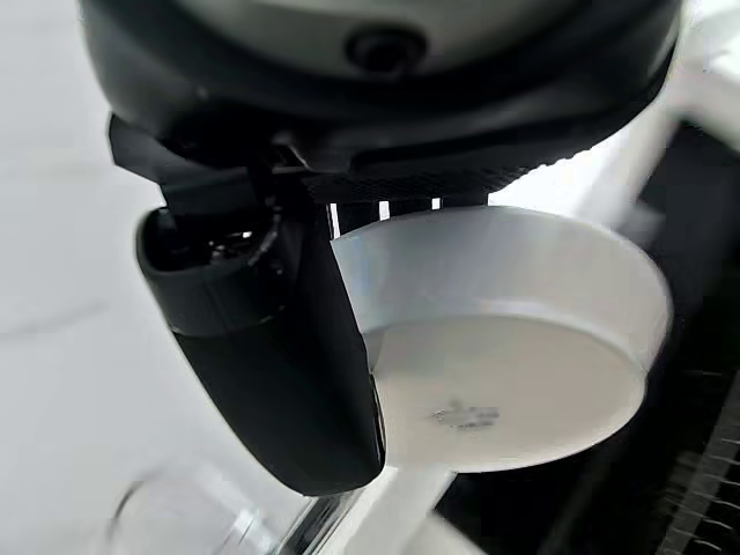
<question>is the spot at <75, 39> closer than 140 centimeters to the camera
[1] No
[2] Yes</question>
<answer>[2] Yes</answer>
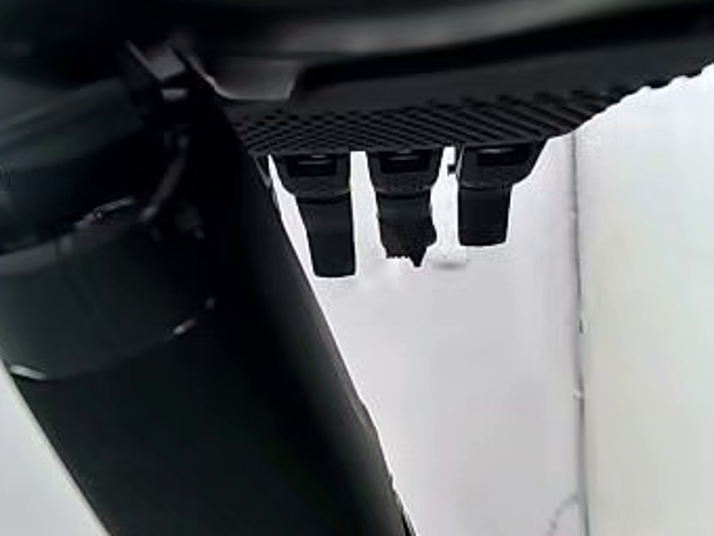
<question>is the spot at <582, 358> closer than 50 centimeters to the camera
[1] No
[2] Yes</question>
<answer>[1] No</answer>
